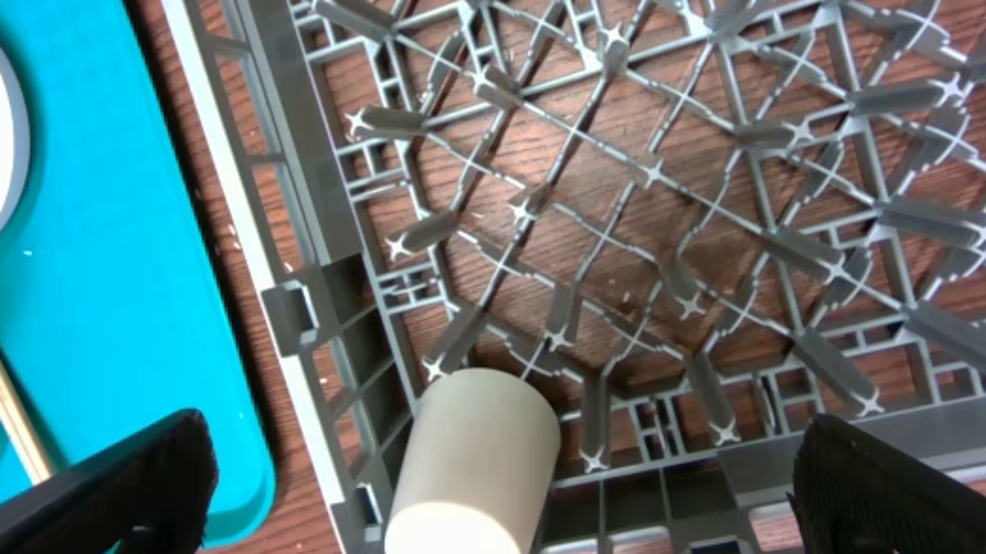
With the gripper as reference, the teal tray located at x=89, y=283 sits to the left.
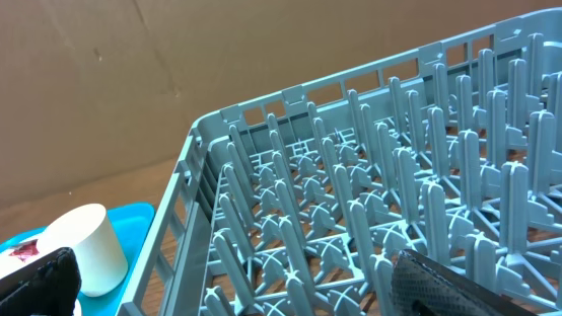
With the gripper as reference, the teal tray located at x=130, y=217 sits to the left.
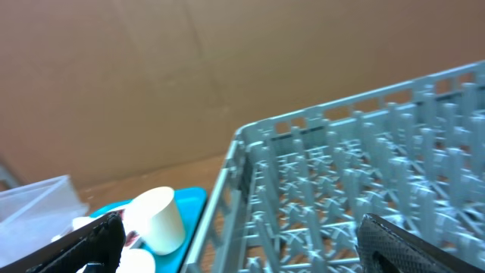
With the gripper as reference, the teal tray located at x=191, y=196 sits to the left.
